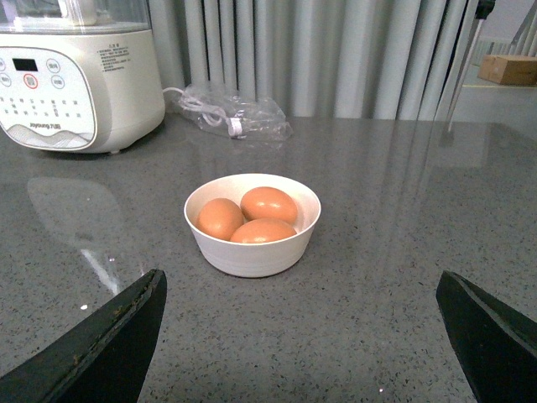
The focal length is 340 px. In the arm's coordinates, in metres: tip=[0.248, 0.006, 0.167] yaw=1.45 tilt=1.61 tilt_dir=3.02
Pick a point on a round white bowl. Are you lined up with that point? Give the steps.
Round white bowl: pixel (252, 256)
Spot straight below the gripper: below the image
Offset right in the image ≈ -0.022 m
Offset up in the image ≈ 0.130 m
Image right, in the arm's axes = (cos(yaw), sin(yaw)) = (cos(1.45), sin(1.45)) = (0.121, 0.993)
Image up, in the arm's axes = (-sin(yaw), cos(yaw)) = (-0.993, 0.121)
Move = offset right × image right + offset up × image up = -0.022 × (0.121, 0.993) + 0.130 × (-0.993, 0.121) = (-0.132, -0.006) m
New position = tip + move = (0.248, 0.006) + (-0.132, -0.006) = (0.116, 0.000) m
Distance to move = √((-0.132)² + (-0.006)²) = 0.132 m
Lined up (within 0.02 m)? 0.132 ≥ 0.02, so no
